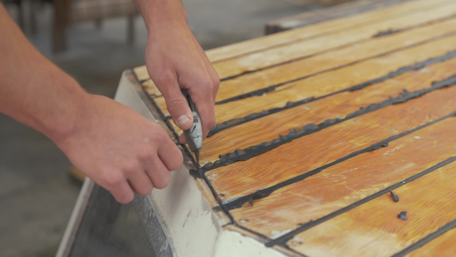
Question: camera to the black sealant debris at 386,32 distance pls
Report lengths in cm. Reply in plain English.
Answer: Seen from the camera, the black sealant debris at 386,32 lies at a depth of 112.6 cm.

